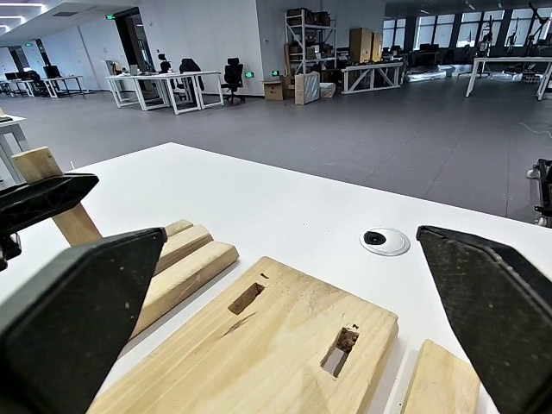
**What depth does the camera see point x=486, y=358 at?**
2.6 in

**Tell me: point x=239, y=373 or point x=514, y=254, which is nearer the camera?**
point x=514, y=254

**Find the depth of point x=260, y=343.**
7.1 in

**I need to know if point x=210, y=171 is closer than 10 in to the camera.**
no

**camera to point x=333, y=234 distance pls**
13.4 in

